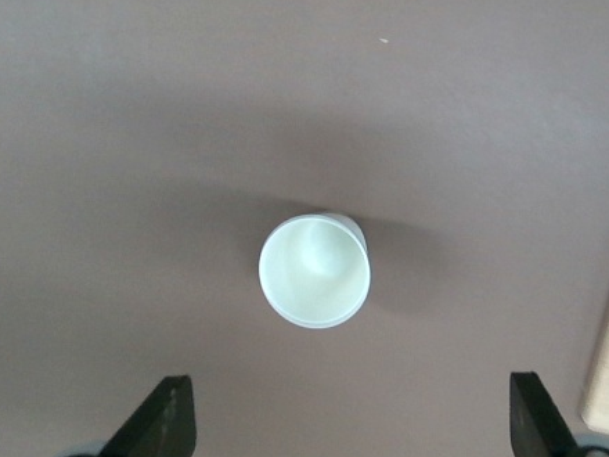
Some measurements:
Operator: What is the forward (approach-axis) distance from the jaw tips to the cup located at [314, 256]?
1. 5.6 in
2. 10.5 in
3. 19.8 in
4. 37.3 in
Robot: 2.
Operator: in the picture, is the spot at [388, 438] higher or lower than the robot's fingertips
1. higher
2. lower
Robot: 2.
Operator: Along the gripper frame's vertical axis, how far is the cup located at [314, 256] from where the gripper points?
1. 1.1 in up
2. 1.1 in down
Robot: 2.
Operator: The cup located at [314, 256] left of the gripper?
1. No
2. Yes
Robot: 2.
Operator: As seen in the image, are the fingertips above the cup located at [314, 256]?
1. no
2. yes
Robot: 1.
